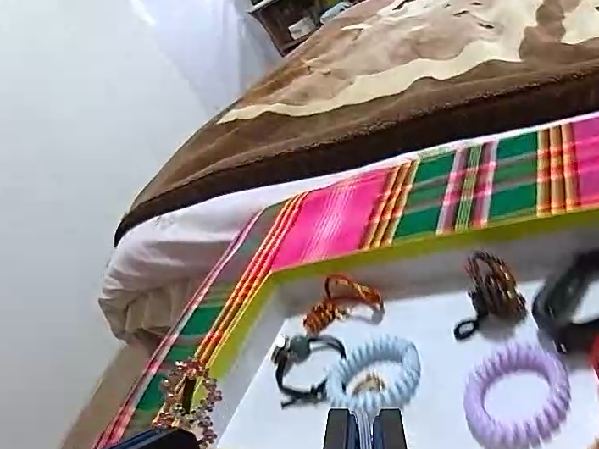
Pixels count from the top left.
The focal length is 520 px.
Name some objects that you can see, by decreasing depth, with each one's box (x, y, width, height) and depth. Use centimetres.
1. orange cord bracelet: [303, 274, 81, 61]; 35.3 cm
2. black cord bracelet: [271, 335, 76, 72]; 33.6 cm
3. light blue coil bracelet: [326, 335, 95, 81]; 28.5 cm

